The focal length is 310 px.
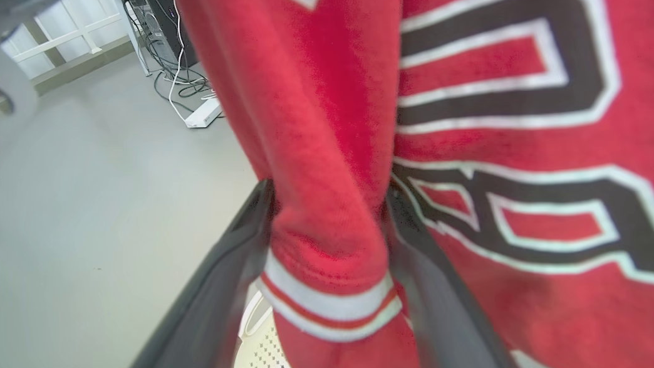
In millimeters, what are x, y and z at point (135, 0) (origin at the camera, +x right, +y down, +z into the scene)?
(-977, -932, 1492)

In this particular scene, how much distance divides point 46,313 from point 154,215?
316 mm

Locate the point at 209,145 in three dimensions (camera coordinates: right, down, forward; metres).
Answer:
(-0.415, -0.135, 1.071)

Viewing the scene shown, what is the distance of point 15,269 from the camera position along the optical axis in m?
0.806

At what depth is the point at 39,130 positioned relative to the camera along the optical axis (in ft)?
4.948

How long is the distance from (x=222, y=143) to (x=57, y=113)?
1.240 m

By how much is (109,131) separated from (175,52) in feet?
1.963

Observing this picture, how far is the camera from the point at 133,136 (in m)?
1.232

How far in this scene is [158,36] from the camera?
1.641m

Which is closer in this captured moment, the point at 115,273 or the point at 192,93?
the point at 115,273

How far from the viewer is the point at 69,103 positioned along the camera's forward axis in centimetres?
169.9

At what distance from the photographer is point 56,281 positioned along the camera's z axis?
748mm

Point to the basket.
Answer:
(258, 358)

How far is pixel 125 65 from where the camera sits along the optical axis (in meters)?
2.021

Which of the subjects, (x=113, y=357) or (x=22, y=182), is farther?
(x=22, y=182)

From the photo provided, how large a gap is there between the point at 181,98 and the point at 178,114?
0.519ft

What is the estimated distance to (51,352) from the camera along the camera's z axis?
60.6cm

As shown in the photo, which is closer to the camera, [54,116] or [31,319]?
[31,319]
